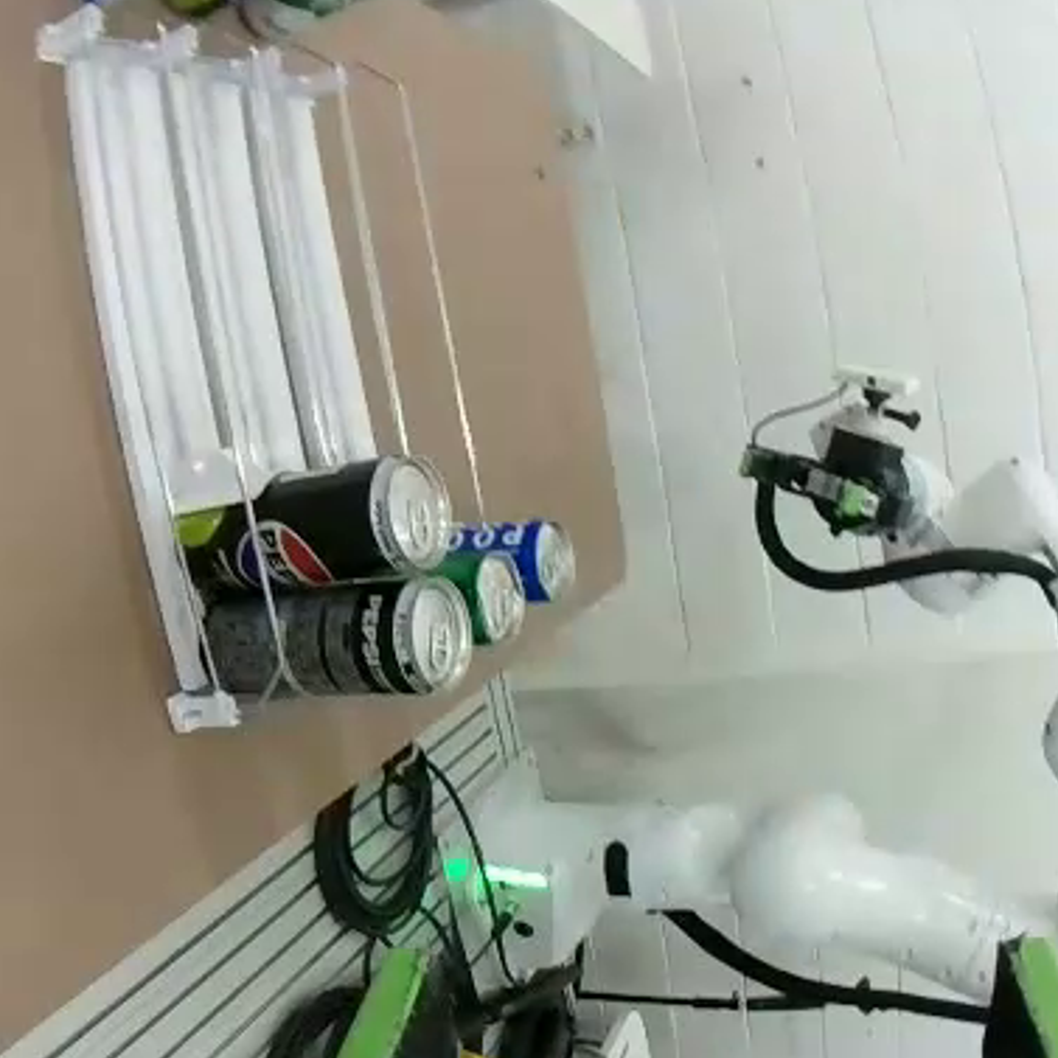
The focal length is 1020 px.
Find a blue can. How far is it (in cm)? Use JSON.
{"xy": [537, 543], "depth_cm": 59.2}
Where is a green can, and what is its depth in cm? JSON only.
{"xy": [489, 579], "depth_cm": 53.4}
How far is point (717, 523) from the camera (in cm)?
199.0
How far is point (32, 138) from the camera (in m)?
0.405
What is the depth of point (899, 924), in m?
0.862
